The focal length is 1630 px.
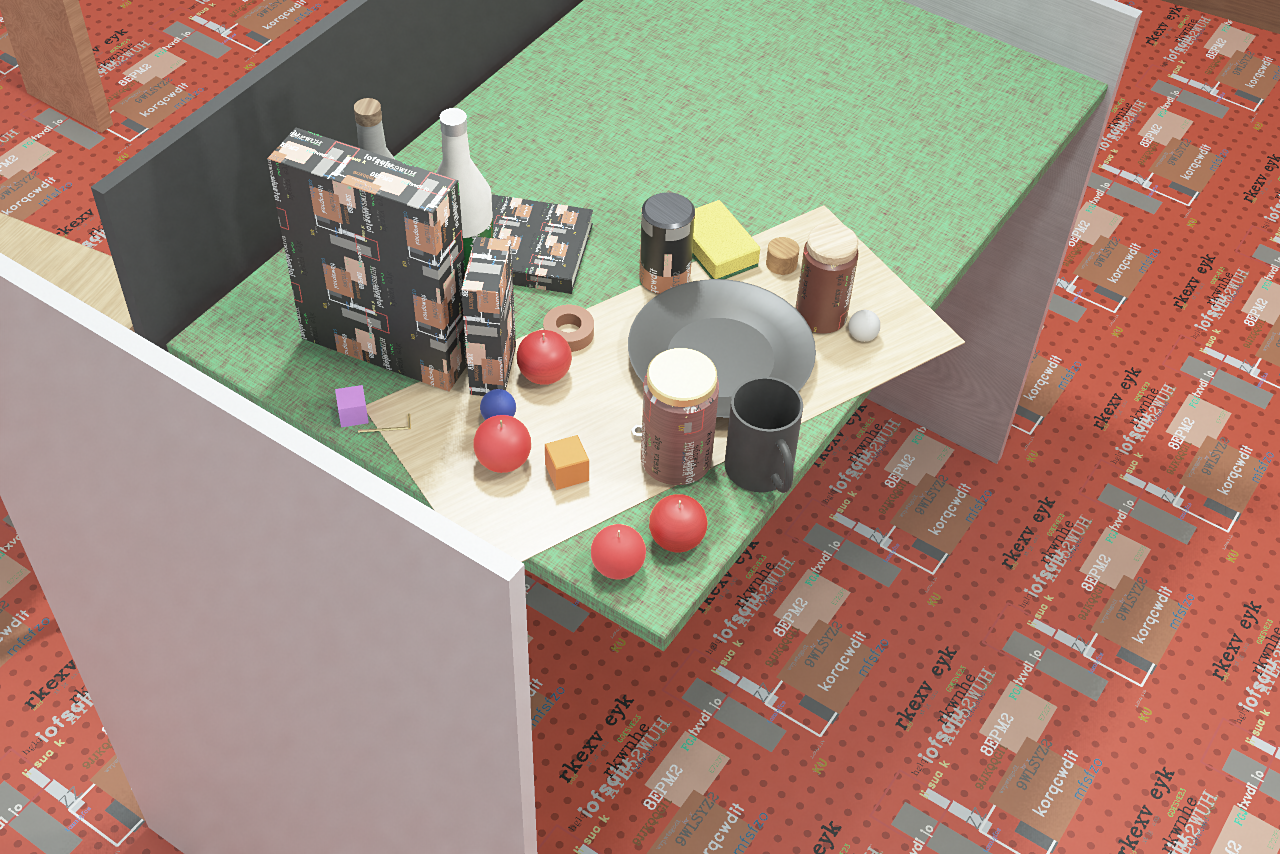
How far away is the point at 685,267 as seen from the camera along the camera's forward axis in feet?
6.727

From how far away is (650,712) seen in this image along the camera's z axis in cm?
269.4

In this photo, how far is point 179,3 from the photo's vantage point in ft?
12.796

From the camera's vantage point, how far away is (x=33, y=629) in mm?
2763

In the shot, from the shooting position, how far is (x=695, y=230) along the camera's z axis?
210.7cm

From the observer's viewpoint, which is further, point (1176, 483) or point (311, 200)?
point (1176, 483)

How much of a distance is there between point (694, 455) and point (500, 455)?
0.219m

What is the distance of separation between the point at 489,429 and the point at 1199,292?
2035mm

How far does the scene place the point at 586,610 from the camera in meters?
2.819

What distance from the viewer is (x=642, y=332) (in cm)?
201.0

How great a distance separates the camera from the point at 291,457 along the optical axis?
4.456 ft

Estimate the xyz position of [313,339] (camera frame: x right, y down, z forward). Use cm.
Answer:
(-40.1, -10.8, 200.1)

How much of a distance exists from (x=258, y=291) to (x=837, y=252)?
73.1 centimetres

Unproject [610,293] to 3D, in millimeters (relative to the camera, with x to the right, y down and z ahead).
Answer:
(-38, -171, 2080)

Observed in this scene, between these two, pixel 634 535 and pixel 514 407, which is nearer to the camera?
pixel 634 535

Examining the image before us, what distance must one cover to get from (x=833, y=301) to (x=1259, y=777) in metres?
1.245

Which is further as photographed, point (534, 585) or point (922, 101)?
point (534, 585)

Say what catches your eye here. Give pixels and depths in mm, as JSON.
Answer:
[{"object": "plate", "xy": [726, 333], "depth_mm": 2032}, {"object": "cube", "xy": [351, 406], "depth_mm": 1903}]
